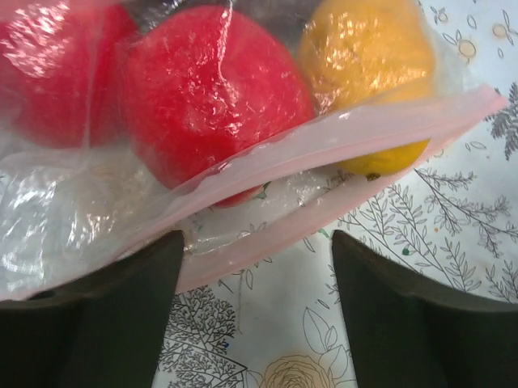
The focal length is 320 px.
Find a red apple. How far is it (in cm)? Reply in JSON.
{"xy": [213, 86], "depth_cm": 12.4}
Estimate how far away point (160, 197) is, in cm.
16.3
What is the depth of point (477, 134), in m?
0.186
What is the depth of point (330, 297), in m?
0.174
